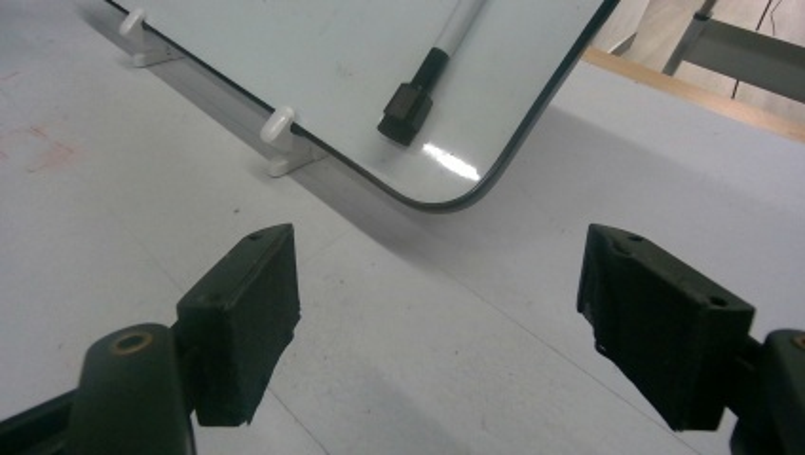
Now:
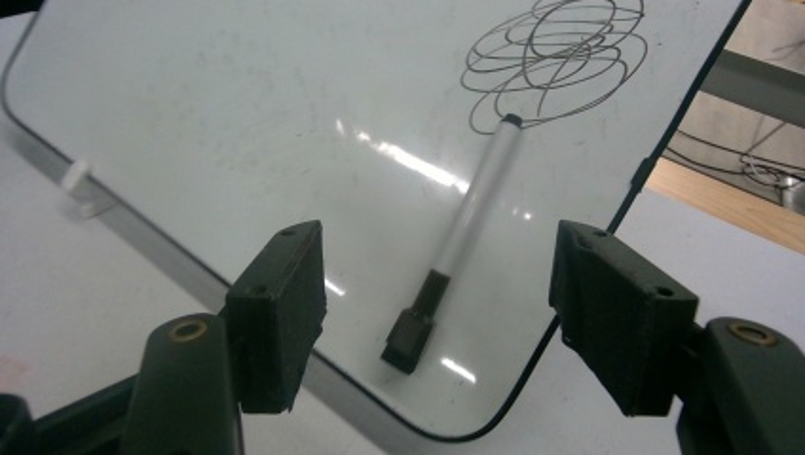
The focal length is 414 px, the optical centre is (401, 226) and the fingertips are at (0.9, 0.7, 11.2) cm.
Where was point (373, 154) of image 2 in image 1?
out of view
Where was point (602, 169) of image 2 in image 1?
out of view
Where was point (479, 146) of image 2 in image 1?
out of view
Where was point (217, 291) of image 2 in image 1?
[246, 110]
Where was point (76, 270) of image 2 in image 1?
[125, 98]
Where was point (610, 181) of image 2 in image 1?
out of view
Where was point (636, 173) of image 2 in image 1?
out of view
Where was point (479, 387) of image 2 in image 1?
[468, 158]
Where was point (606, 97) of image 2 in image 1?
out of view
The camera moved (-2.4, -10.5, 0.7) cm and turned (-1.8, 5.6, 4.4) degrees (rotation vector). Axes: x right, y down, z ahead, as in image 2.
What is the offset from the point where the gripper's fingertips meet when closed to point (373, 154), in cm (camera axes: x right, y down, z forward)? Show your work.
Same point in image 1: out of view, so can't triangulate
Estimated depth ~ 20.2 cm
Right of the camera = (x - centre x) * depth / focal length = (373 - 401) * 20.2 / 414 = -1.4 cm
Down from the camera = (y - centre y) * depth / focal length = (154 - 226) * 20.2 / 414 = -3.5 cm
Offset = (right, down, depth) - fingertips = (-1.4, -3.5, 20.2) - (0.9, 0.7, 11.2) = (-2.3, -4.2, 9.0) cm
Between the fingers? no
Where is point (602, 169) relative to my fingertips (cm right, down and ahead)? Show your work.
Same point in image 1: out of view, so can't triangulate
Estimated depth ~ 17.2 cm
Right of the camera = (x - centre x) * depth / focal length = (602 - 401) * 17.2 / 414 = 8.4 cm
Down from the camera = (y - centre y) * depth / focal length = (169 - 226) * 17.2 / 414 = -2.4 cm
Offset = (right, down, depth) - fingertips = (8.4, -2.4, 17.2) - (0.9, 0.7, 11.2) = (7.5, -3.1, 6.0) cm
Between the fingers? no
